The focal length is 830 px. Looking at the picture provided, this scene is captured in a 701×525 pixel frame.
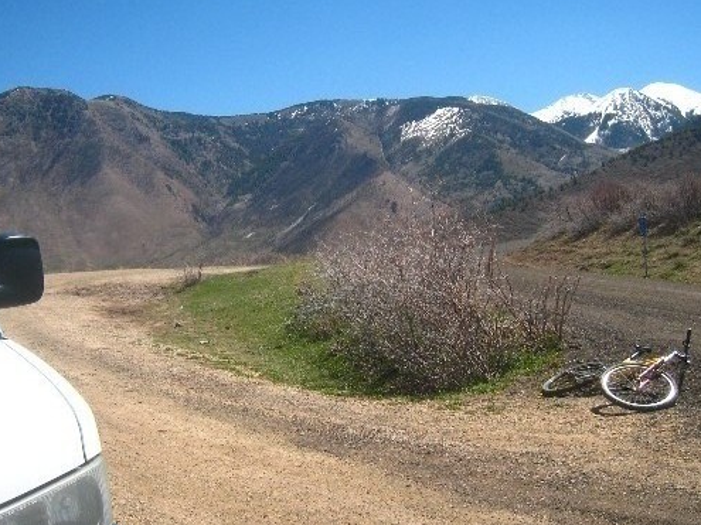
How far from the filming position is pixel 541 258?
94.6 ft

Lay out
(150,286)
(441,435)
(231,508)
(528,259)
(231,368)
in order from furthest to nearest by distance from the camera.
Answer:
(528,259) → (150,286) → (231,368) → (441,435) → (231,508)

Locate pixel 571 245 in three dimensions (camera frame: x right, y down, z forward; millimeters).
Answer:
(7627, -586, 29035)

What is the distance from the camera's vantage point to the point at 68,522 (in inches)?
80.8

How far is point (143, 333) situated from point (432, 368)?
25.0ft

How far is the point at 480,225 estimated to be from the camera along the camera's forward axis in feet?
41.6

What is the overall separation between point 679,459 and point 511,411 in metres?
2.26

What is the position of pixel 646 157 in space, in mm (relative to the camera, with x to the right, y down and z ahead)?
(22233, -7881, 63346)

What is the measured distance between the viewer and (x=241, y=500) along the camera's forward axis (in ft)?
18.1

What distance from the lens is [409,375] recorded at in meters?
10.2

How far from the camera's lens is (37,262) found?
133 inches

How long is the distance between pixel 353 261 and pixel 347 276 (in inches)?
10.7

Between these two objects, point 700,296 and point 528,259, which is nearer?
point 700,296

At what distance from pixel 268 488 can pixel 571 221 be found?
2749 cm

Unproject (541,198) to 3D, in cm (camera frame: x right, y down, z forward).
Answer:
(1261, -421, 5540)

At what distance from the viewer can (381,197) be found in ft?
244

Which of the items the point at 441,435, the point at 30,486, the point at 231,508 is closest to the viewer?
the point at 30,486

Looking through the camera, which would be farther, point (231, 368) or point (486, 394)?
point (231, 368)

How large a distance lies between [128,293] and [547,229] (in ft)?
59.7

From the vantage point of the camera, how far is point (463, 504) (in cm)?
545

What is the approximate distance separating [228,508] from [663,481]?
298 centimetres

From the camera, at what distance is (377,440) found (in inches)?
283
